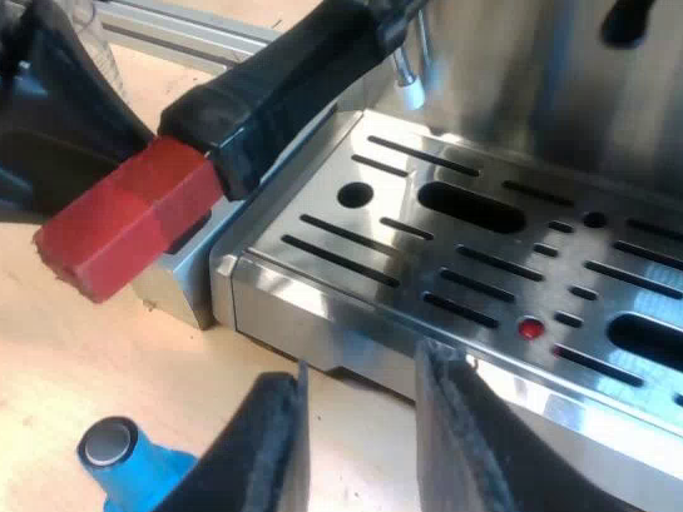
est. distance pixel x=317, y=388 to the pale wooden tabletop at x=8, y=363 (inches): 6.9
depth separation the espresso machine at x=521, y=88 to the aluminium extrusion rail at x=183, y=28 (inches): 9.2
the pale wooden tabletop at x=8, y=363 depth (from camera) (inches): 16.5
